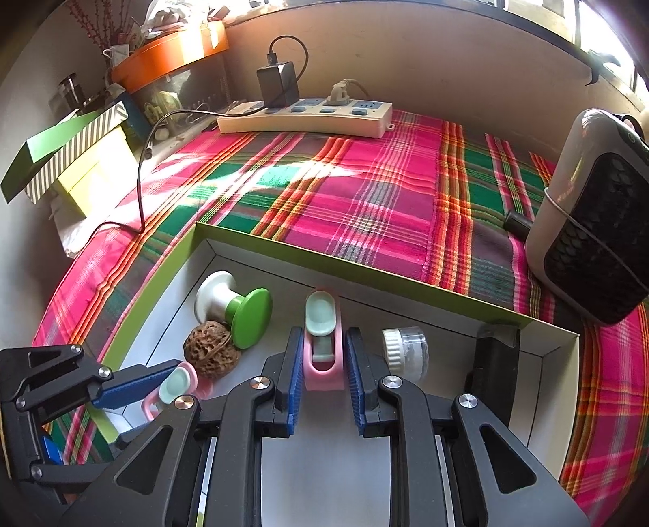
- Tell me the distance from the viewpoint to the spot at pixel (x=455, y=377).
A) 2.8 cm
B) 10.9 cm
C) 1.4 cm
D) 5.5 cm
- B
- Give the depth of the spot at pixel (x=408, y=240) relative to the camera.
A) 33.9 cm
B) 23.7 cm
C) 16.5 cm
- C
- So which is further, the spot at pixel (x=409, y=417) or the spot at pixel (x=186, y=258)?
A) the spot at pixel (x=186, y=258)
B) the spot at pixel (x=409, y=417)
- A
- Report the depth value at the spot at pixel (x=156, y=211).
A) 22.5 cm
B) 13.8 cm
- A
